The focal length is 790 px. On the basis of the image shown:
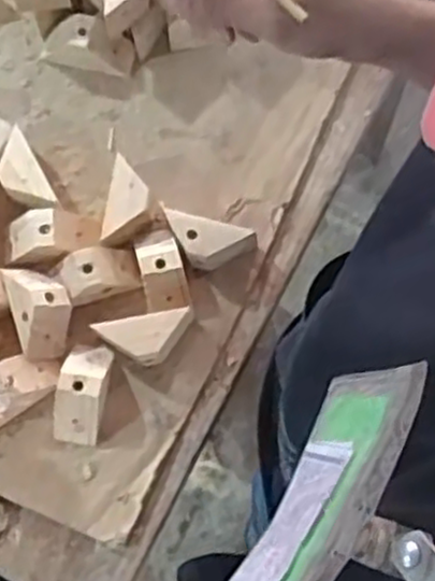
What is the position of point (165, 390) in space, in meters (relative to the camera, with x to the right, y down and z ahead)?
(-0.045, 0.087, 0.684)

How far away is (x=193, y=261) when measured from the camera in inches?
27.69

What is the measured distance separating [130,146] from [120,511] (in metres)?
0.333

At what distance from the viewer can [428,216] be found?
0.319m

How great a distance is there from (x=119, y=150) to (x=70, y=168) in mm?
48

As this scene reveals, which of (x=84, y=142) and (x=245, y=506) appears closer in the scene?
(x=84, y=142)

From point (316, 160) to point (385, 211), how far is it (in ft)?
1.426

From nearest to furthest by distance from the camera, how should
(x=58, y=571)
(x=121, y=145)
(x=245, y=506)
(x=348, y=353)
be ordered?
(x=348, y=353), (x=58, y=571), (x=121, y=145), (x=245, y=506)

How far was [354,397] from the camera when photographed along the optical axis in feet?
0.842

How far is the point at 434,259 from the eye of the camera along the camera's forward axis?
0.295 metres

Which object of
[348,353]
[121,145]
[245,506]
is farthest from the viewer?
[245,506]

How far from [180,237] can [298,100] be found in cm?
19.3

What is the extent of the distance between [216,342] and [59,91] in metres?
0.284

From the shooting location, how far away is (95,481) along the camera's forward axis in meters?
0.655

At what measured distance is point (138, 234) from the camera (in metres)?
0.720

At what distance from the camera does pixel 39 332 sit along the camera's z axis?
0.670 meters

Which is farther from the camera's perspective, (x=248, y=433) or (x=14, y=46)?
(x=248, y=433)

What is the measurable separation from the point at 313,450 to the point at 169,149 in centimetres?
52.3

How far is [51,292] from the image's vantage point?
68.3 cm

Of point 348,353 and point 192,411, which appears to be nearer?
point 348,353

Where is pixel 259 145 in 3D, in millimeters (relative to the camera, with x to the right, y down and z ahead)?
(41, -136, 761)

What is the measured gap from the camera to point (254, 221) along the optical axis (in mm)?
735

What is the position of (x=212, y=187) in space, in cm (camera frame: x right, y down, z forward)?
(-0.4, -9.5, 74.5)
